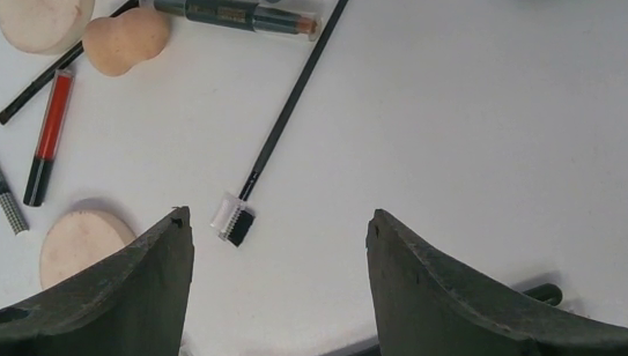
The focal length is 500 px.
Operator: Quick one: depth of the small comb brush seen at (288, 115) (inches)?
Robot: 11.5
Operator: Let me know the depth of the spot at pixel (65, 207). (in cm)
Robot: 36.0
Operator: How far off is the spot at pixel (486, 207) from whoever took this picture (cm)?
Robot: 26.0
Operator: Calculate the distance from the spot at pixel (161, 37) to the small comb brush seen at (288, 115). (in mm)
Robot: 98
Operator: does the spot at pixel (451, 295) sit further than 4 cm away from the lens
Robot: Yep.
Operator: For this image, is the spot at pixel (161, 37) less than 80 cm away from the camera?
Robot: Yep.
